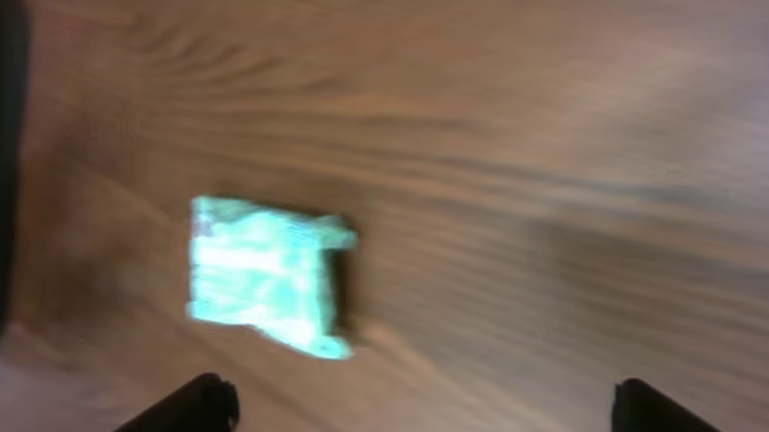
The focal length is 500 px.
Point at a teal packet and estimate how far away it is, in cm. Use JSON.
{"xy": [262, 246], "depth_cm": 27.3}
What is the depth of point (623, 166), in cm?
21.3
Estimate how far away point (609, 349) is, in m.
0.221
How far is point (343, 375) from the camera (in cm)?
28.5
